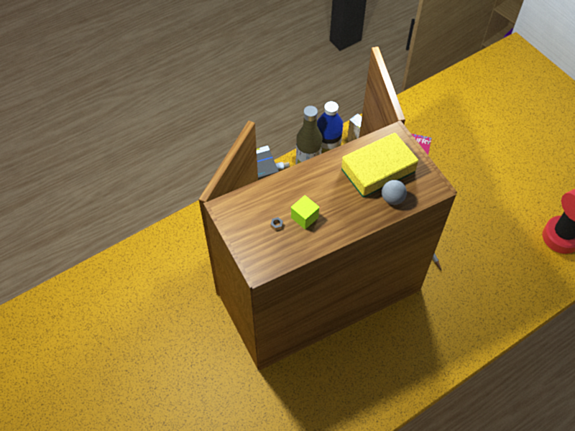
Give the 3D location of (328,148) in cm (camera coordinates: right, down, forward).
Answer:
(9.7, -16.1, 165.5)

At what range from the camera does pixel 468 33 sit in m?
2.560

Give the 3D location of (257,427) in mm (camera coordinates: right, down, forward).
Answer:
(-60, 425, 1380)

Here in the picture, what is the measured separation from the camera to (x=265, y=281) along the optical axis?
1128 mm

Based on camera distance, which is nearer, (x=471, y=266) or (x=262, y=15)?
(x=471, y=266)

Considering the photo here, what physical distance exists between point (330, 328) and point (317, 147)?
0.421m

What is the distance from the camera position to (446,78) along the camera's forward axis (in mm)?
1891

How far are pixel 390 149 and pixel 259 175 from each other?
1.379 ft

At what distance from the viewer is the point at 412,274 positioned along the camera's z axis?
1.438m

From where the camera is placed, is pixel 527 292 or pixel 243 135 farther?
pixel 527 292

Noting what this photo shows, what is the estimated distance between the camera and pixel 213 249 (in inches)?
52.06

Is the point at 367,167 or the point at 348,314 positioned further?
the point at 348,314

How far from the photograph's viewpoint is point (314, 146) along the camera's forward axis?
1586mm

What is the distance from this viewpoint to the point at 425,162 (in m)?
1.259

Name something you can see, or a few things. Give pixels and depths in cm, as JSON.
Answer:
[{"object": "sponge", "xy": [379, 164], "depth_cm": 121.1}, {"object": "cube", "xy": [305, 212], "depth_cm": 116.0}]

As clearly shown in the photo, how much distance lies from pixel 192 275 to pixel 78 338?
0.278 m

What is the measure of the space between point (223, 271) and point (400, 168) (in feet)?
1.274

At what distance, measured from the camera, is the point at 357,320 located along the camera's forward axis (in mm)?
1495
